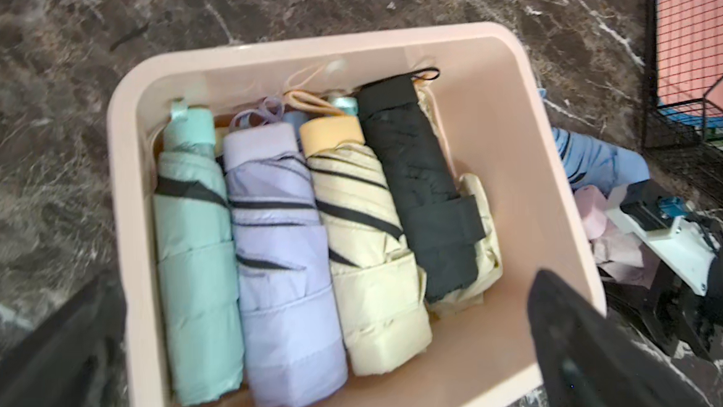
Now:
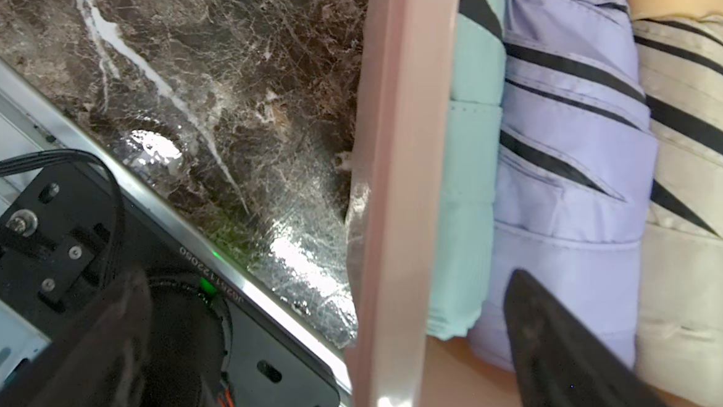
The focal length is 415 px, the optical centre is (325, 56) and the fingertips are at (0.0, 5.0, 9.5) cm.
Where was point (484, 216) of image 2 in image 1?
[226, 312]
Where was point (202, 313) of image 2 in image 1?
out of view
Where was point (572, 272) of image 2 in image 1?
[286, 324]
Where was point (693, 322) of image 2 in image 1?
[363, 324]
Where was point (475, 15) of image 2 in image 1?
[197, 195]
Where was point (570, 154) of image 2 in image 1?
[267, 254]
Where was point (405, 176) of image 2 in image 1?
[133, 323]
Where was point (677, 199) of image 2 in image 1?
[340, 256]
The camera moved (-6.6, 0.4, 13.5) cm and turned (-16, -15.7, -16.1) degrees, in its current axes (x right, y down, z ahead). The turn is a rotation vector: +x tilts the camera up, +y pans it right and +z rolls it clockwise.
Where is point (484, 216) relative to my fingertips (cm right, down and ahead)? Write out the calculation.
In image 1: (226, 312)
Lens distortion: small
Corrected for the turn = (226, 312) rotated by (16, 15.7, 16.1) degrees = (303, 150)
Parallax in x = 303 − 484 = -181 px
Pixels from centre = 303 − 325 = -22 px
Depth = (focal length × move right − pixels from centre × move ahead) / parallax = (415 × (-6.6) − (-22) × 13.5) / (-181) = (-2739 − (-297)) / (-181) = -2442 / (-181) = 13.5 cm
Right of the camera ≈ 5.2 cm
Down from the camera ≈ 4.9 cm
Offset = (right, down, depth) − fingertips = (5.2, 4.9, 13.5) − (0.0, 5.0, 9.5) = (5.2, -0.1, 4.0) cm
If I closed now, would that point be between the fingertips? no
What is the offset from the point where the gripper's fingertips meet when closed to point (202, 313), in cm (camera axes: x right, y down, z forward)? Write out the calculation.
In image 1: out of view, so can't triangulate
Estimated depth ≈ 20.6 cm
Right of the camera ≈ -6.1 cm
Down from the camera ≈ 11.9 cm
Offset = (right, down, depth) − fingertips = (-6.1, 11.9, 20.6) − (0.0, 5.0, 9.5) = (-6.1, 6.9, 11.1) cm
If I closed now, would that point be between the fingertips? no
